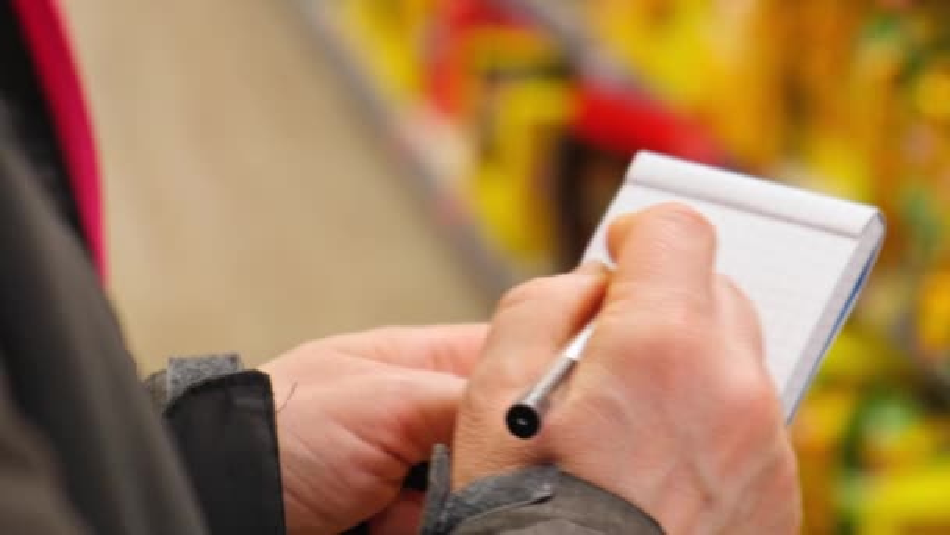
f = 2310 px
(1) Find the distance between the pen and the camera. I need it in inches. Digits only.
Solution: 31.8
